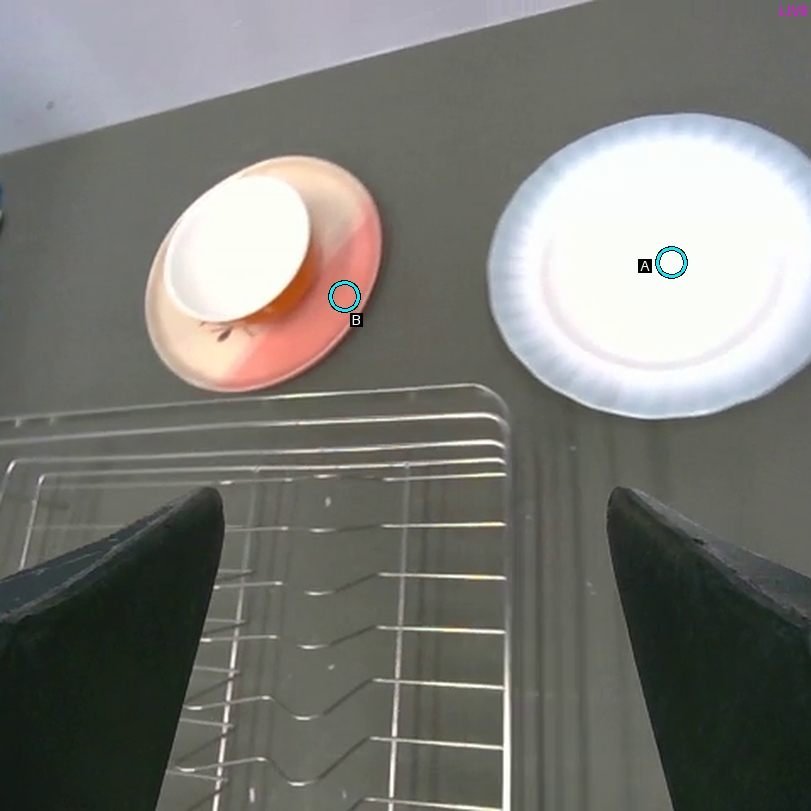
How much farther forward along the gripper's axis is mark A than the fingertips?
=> 260 mm forward.
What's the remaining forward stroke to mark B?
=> It's 305 mm.
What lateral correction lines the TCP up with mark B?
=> I'd say 60 mm to the left.
